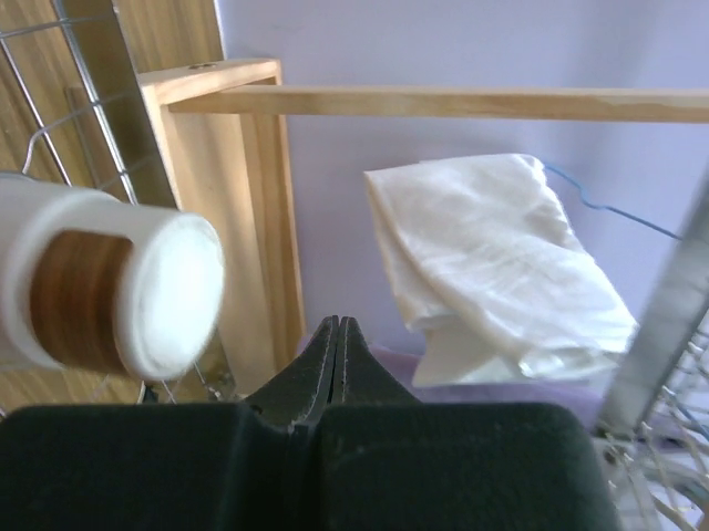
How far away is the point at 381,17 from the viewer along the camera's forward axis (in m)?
0.42

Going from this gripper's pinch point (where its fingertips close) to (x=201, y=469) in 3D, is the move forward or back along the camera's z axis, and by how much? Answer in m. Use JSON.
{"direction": "back", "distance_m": 0.117}

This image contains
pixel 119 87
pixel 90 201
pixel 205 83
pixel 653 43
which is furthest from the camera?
pixel 653 43

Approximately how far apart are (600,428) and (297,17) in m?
0.44

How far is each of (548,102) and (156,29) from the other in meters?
0.30

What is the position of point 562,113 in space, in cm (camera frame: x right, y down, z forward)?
(14.4, -10.9, 30.3)

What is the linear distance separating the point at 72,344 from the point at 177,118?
273mm

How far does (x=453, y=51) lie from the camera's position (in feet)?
1.38

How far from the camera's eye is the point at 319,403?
0.08 meters

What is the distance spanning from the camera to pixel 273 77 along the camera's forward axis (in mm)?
439

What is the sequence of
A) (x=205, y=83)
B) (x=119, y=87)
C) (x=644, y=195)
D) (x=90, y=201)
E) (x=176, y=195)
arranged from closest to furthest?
(x=90, y=201) → (x=119, y=87) → (x=176, y=195) → (x=205, y=83) → (x=644, y=195)

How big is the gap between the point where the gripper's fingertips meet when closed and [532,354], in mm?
167

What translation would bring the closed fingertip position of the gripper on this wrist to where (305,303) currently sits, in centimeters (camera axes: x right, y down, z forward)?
(-6.7, 3.1, 46.2)

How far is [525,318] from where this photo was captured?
29.8 centimetres

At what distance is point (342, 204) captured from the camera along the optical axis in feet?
1.73

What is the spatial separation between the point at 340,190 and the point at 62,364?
0.40m

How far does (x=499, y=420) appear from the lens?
3.3 cm

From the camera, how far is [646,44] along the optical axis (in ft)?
1.28

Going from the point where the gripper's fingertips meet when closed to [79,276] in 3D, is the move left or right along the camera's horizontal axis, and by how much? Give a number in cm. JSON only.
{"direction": "left", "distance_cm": 8.4}

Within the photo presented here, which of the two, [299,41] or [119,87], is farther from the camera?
[299,41]

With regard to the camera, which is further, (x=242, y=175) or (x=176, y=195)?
(x=242, y=175)

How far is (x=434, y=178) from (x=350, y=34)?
16.5cm

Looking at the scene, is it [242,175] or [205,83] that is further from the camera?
[242,175]

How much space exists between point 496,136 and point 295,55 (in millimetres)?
225

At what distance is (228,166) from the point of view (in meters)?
0.46

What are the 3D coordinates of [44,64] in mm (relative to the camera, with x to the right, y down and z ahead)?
(-178, -116, 245)

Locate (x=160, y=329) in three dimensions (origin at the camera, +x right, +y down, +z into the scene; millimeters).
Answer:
(-69, 21, 151)
